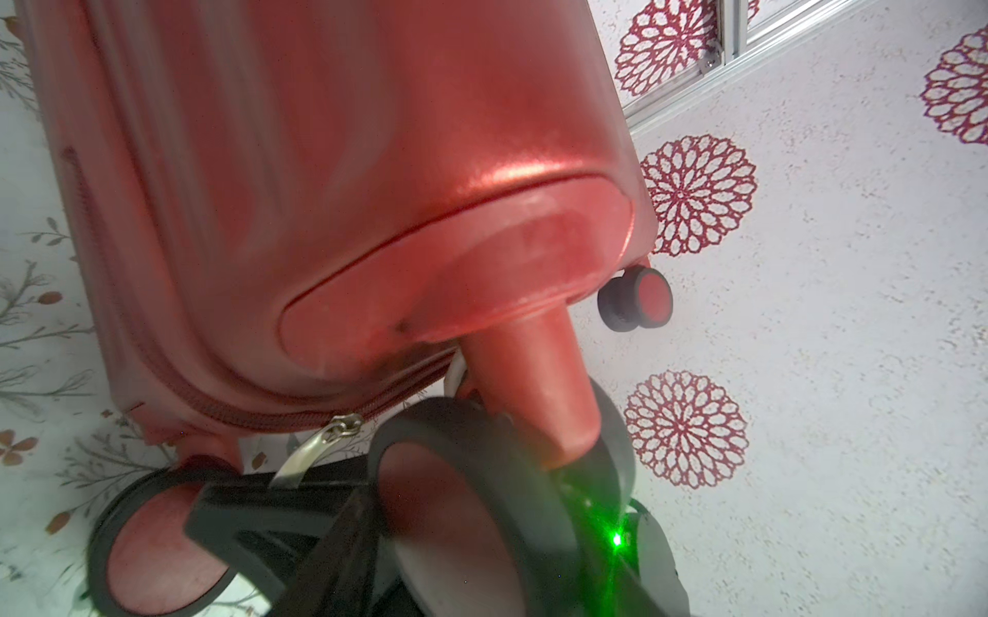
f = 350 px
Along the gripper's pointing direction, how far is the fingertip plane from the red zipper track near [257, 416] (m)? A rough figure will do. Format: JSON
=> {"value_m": 0.04}
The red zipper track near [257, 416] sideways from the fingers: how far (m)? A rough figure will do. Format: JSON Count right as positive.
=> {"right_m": -0.08}
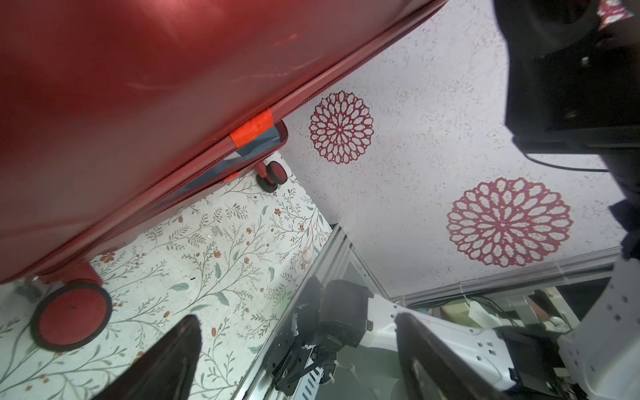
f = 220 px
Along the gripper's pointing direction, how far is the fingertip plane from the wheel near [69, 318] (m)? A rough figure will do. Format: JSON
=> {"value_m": 0.08}
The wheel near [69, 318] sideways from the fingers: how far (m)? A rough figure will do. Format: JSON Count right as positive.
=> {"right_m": -0.23}
